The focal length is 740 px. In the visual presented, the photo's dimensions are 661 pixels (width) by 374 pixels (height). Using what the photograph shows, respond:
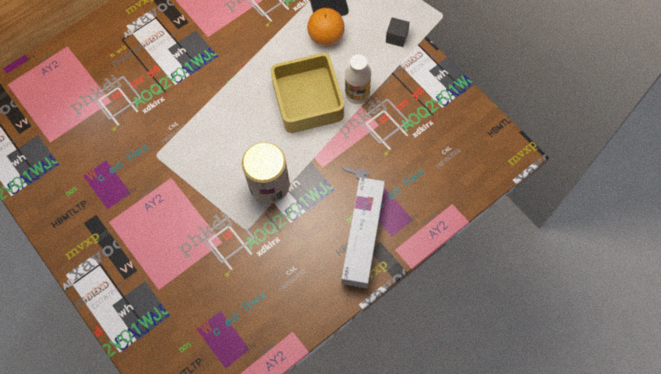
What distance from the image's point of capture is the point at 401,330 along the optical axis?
217.3 cm

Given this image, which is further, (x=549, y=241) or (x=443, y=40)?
(x=549, y=241)

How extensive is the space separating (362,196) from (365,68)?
227 millimetres

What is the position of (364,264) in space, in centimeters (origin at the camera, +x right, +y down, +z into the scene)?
(5.7, 13.1, 125.2)

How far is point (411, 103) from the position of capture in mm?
1403

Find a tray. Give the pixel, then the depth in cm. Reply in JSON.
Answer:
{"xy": [307, 93], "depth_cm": 141.0}

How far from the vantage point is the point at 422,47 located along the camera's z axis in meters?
1.45

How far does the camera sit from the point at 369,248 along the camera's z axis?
1.26m

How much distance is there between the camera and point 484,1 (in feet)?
5.73

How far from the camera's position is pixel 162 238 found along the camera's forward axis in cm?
131.3

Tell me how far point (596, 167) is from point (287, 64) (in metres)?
1.35

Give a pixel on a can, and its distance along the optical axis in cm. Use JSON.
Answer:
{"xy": [266, 172], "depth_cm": 123.6}

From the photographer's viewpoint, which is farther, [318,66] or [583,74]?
[583,74]

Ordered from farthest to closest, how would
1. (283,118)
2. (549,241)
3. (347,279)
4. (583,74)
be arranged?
(549,241)
(583,74)
(283,118)
(347,279)

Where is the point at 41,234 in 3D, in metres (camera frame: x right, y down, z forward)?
(-0.512, 0.084, 1.319)

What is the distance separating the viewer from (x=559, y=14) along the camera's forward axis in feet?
5.08

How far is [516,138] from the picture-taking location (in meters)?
1.37

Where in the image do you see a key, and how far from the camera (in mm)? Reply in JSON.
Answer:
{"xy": [358, 173], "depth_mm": 1348}

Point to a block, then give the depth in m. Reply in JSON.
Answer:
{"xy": [397, 32], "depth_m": 1.417}

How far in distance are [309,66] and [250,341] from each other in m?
0.53

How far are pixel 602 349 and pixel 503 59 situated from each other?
914mm
